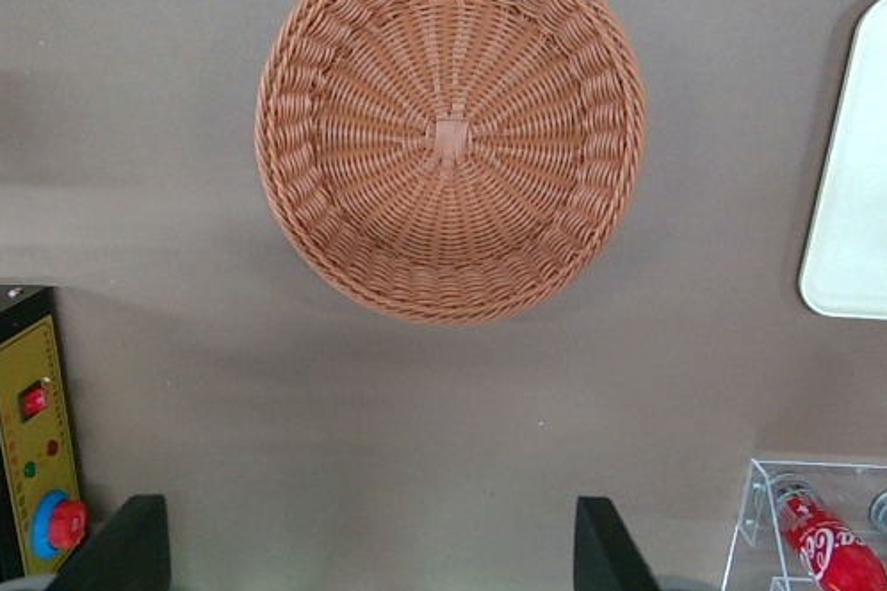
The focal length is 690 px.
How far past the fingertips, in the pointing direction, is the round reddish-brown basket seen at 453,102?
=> 421 mm.
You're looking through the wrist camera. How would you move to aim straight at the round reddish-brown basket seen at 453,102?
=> Right: 34 mm and up: 132 mm.
